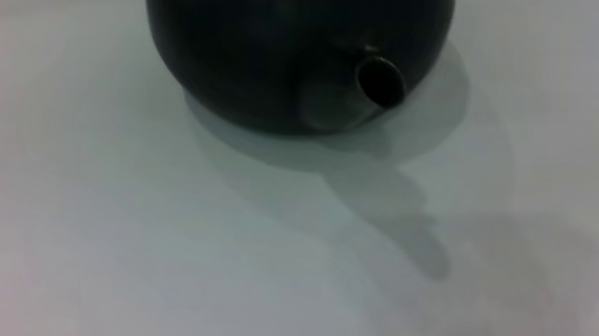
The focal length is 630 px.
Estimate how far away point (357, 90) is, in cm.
18.7
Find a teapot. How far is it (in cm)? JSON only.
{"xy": [300, 3], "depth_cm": 22.8}
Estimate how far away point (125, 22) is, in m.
0.34
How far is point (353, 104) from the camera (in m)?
0.20
